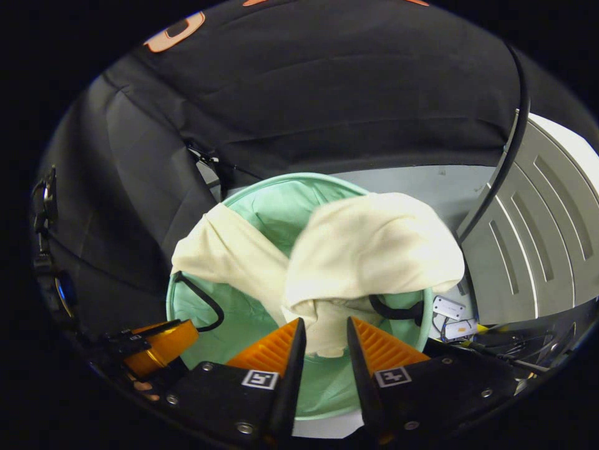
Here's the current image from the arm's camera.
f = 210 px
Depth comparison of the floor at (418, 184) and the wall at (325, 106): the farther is the floor.
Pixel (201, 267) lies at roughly 307 millimeters from the camera.
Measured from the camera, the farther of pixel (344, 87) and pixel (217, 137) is pixel (217, 137).
